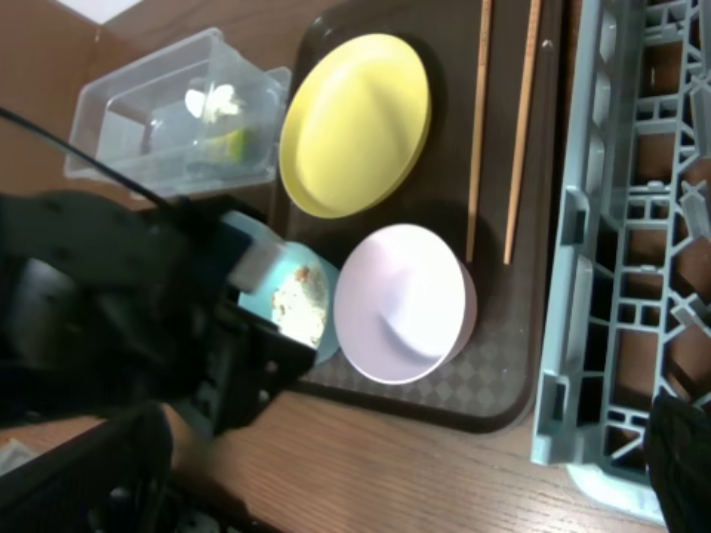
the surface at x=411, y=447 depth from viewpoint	38.0 cm
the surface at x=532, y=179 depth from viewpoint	34.9 cm
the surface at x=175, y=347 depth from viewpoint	27.8 cm
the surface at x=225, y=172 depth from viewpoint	57.5 cm
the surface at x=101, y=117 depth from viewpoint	69.8 cm
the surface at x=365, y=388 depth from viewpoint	41.6 cm
